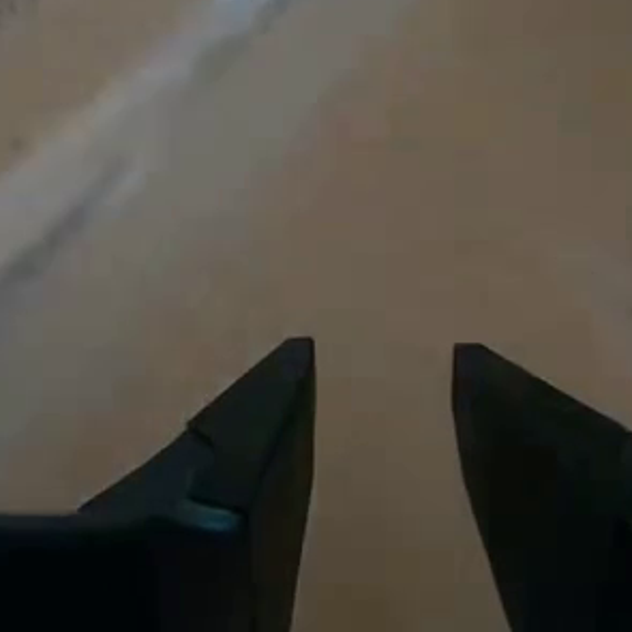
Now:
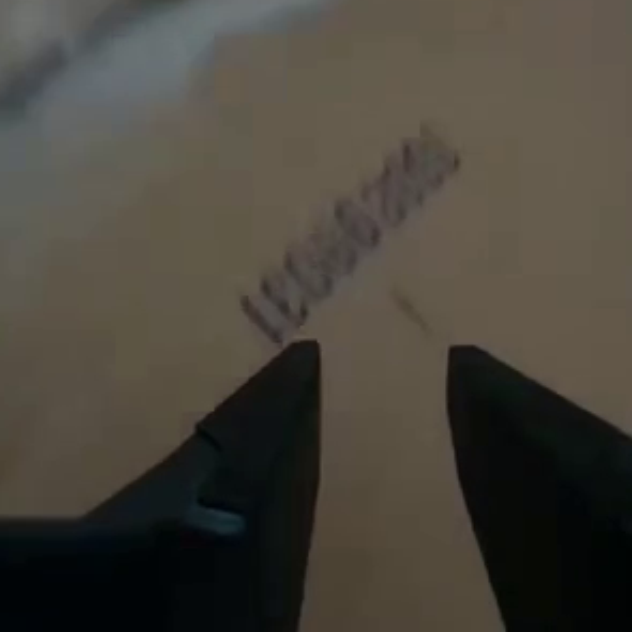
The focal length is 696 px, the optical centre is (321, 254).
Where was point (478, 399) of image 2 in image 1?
on the gripper
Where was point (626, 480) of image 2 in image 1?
on the gripper
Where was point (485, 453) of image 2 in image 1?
on the gripper
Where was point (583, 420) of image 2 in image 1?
on the gripper
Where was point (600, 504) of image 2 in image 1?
on the gripper
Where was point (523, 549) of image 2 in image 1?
on the gripper
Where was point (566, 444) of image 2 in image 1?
on the gripper
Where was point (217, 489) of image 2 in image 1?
on the gripper
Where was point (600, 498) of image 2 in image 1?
on the gripper
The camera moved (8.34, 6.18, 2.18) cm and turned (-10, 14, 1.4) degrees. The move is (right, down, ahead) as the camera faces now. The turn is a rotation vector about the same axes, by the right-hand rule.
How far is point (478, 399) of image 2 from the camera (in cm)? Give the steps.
Same point in image 1: it moves with the camera, so can't triangulate
Depth by eye ≈ 8.9 cm
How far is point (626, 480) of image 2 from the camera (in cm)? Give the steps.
Same point in image 1: it moves with the camera, so can't triangulate
Depth by eye ≈ 6.4 cm
